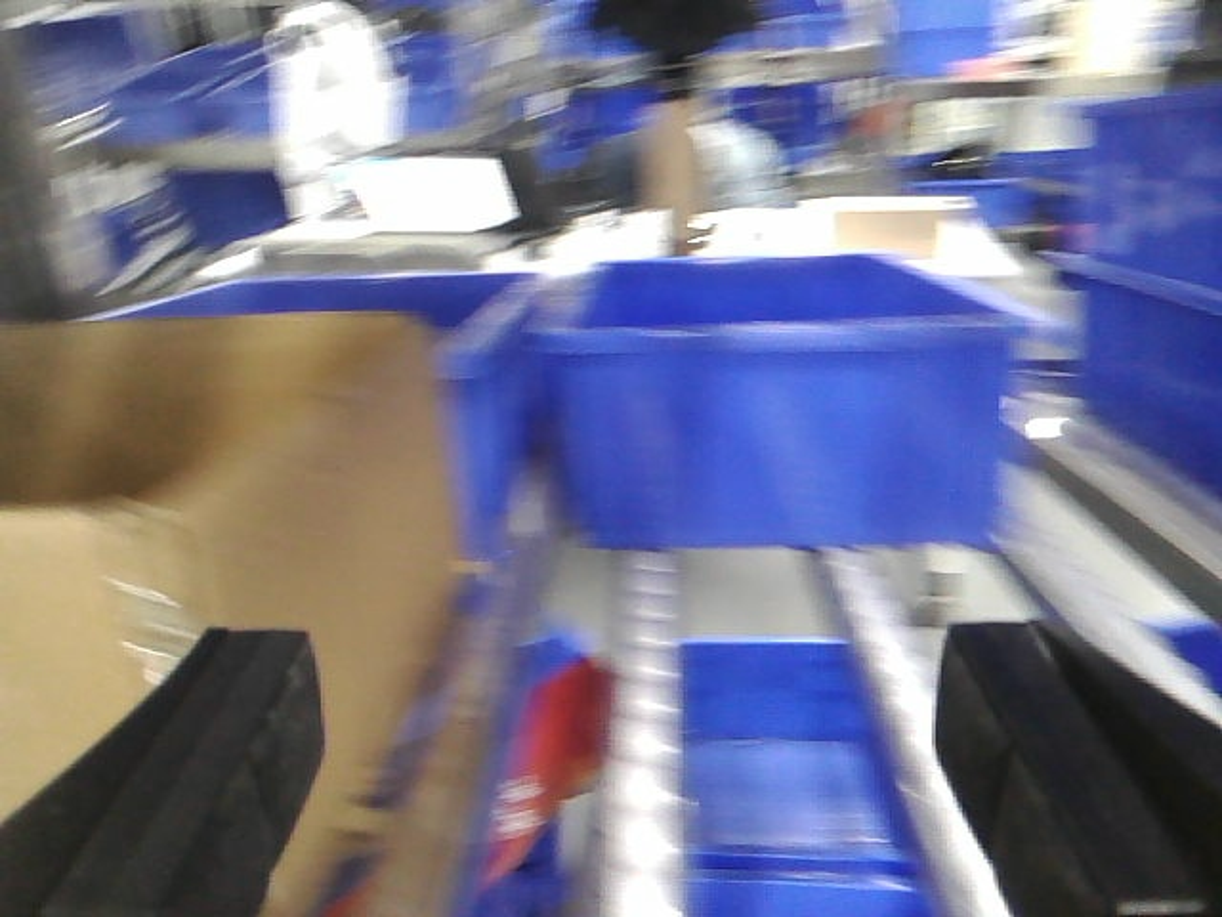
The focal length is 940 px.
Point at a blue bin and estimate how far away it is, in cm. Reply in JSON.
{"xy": [799, 402], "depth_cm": 65.2}
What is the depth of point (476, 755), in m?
0.45
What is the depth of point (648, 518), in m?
0.71
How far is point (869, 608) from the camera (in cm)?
61.9
